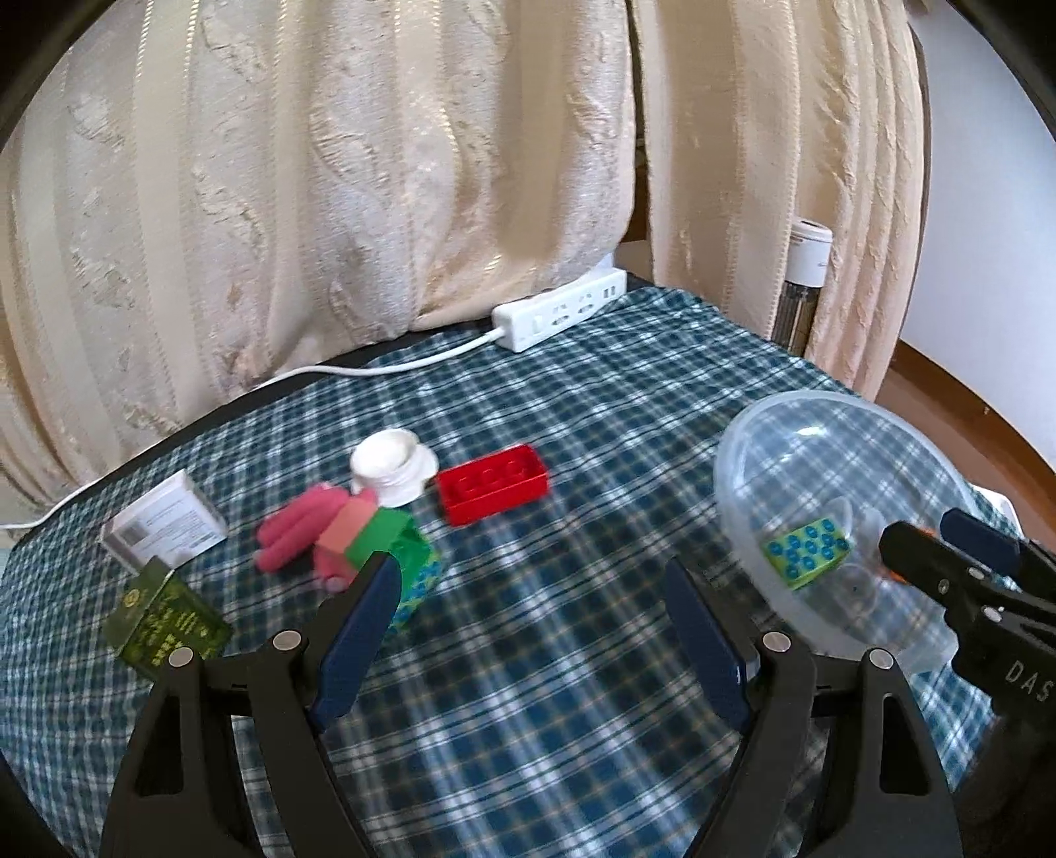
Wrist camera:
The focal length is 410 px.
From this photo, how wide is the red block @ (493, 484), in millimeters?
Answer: About 36mm.
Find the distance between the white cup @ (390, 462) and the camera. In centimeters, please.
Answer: About 26cm.
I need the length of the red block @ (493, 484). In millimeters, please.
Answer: About 66mm.
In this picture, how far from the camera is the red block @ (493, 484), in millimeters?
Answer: About 240mm.
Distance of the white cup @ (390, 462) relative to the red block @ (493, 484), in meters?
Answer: About 0.08m.
